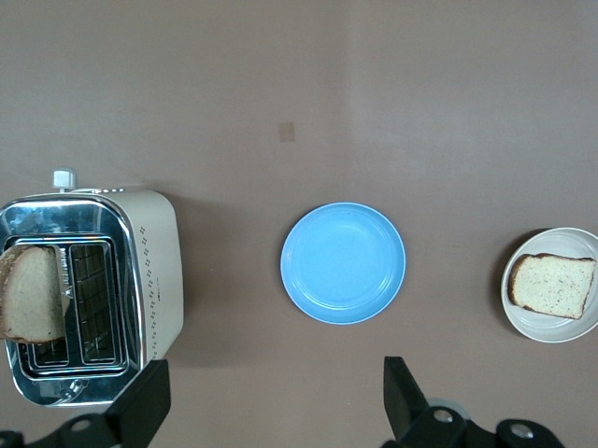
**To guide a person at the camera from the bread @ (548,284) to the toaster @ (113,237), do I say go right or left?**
left

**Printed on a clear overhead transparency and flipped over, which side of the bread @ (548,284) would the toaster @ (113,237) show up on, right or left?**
right

